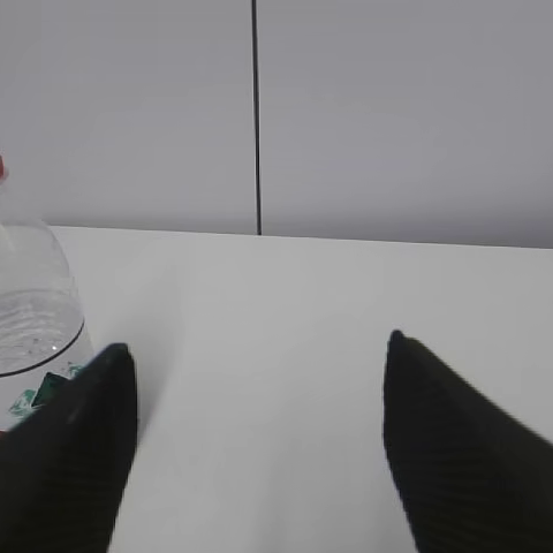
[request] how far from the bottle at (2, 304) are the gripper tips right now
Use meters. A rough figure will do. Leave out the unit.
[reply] 0.16
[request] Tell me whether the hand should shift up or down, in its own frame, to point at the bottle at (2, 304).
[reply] down
